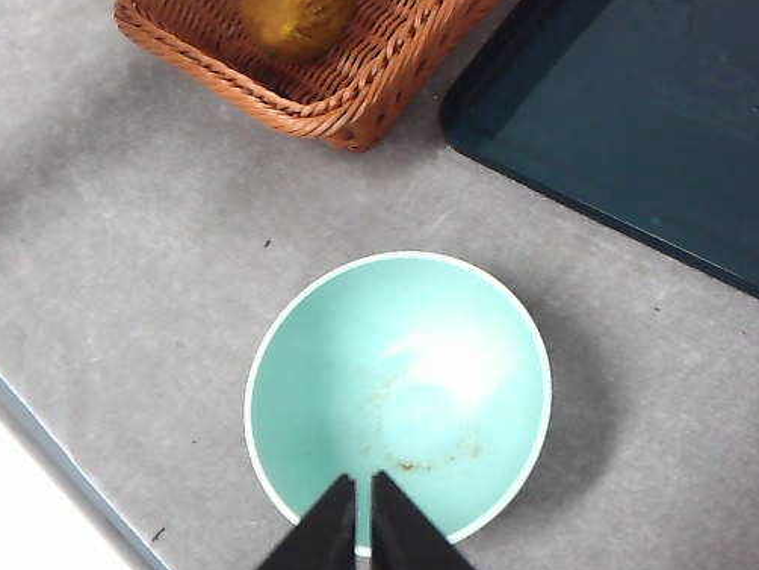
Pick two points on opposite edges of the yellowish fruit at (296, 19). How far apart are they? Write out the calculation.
True size ~ 6.1 cm
Opposite edges: (241, 19), (350, 19)
Size in pixels = 350 - 241 = 109 px
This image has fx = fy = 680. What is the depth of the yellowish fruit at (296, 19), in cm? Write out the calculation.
Depth = focal length * true size / size in pixels = 680 * 6.1 / 109 = 38.1 cm
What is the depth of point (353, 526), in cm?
10.4
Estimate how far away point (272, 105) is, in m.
0.325
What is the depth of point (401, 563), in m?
0.089
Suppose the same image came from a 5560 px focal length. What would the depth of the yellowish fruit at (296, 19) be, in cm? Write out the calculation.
Depth = focal length * true size / size in pixels = 5560 * 6.1 / 109 = 311.2 cm
